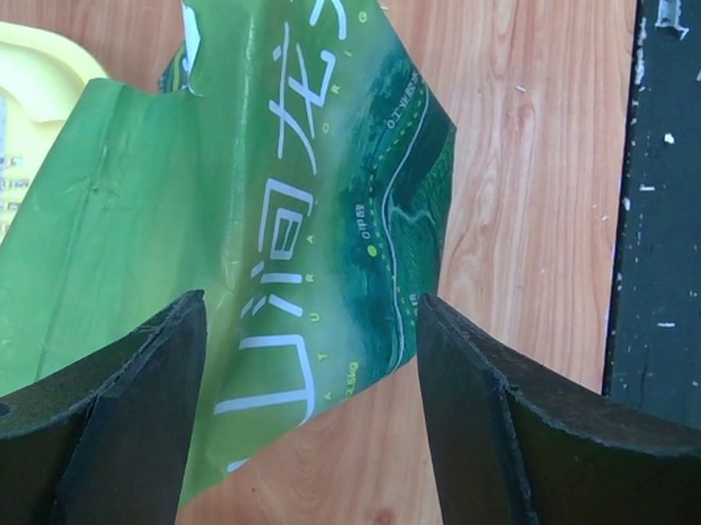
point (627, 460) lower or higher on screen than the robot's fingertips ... lower
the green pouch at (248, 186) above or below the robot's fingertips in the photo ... above
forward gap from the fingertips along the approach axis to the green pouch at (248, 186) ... 33 millimeters
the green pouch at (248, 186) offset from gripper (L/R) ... left: 18 millimeters
